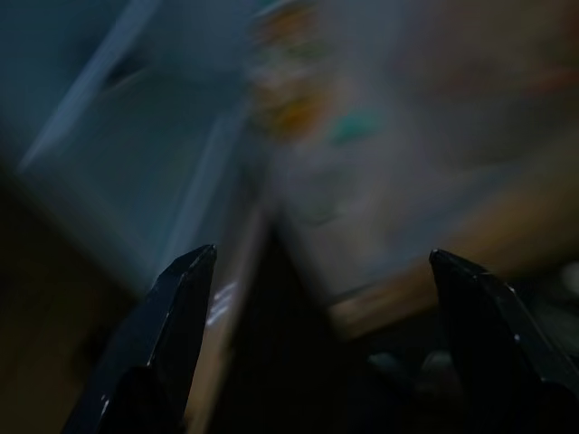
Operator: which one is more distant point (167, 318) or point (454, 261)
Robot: I think point (454, 261).
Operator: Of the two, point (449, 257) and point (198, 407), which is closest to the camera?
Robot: Point (449, 257), by the look of it.
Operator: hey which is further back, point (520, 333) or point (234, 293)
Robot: Point (234, 293), I'd say.
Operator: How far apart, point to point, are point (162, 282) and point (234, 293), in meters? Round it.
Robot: About 0.76 metres apart.
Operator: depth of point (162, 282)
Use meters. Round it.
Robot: Somewhere near 0.08 metres.
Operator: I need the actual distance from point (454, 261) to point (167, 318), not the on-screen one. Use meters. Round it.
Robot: My estimate is 0.07 metres.
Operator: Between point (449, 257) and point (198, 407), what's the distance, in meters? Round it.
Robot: Roughly 0.76 metres.
